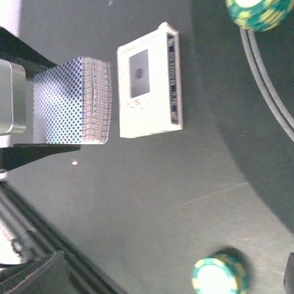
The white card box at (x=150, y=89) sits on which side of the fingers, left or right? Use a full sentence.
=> Compared with the jaws, the white card box at (x=150, y=89) is off to the left.
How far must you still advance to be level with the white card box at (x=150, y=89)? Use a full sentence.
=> The forward offset of the white card box at (x=150, y=89) from the gripper's fingertips along the gripper's pointing direction is 18.4 centimeters.
